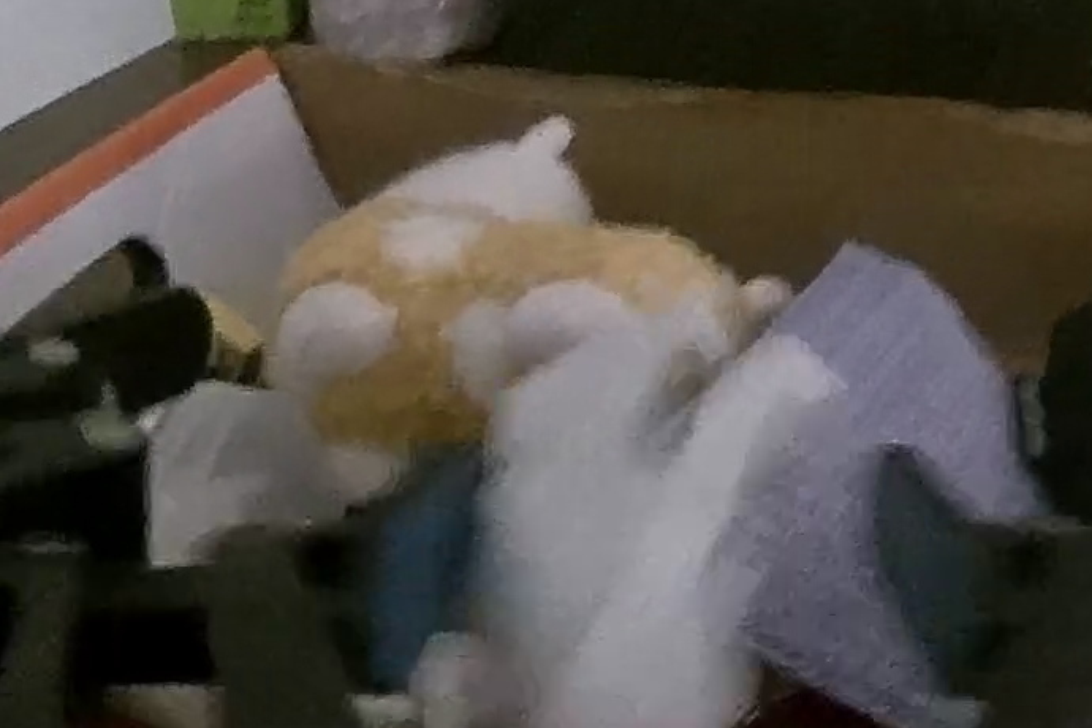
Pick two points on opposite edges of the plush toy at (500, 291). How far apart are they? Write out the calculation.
Actual size ≈ 8.4 cm
Endpoints: (267, 381), (660, 231)
Size in the image = sqrt((660 - 267)^2 + (381 - 231)^2) = 421 px
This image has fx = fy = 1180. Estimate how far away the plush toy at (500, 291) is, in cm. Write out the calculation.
Distance = focal length * actual size / size in the image = 1180 * 8.4 / 421 = 23.5 cm
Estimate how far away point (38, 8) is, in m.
0.80
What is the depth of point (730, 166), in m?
0.33
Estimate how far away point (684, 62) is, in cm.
50.0
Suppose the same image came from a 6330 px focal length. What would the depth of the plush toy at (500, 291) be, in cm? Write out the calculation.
Distance = focal length * actual size / size in the image = 6330 * 8.4 / 421 = 126.3 cm
